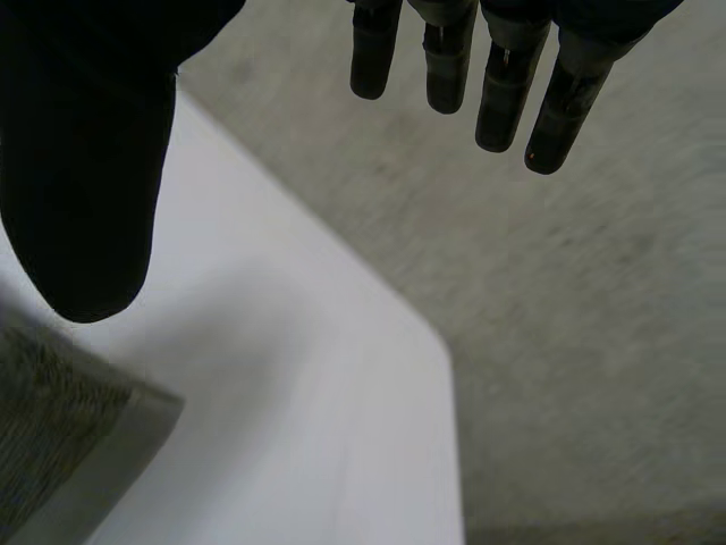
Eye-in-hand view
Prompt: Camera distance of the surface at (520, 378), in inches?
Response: roughly 25 inches

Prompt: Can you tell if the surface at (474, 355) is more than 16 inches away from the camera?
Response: yes

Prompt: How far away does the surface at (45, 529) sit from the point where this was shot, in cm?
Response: roughly 17 centimetres

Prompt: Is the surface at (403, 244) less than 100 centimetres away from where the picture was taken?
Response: yes

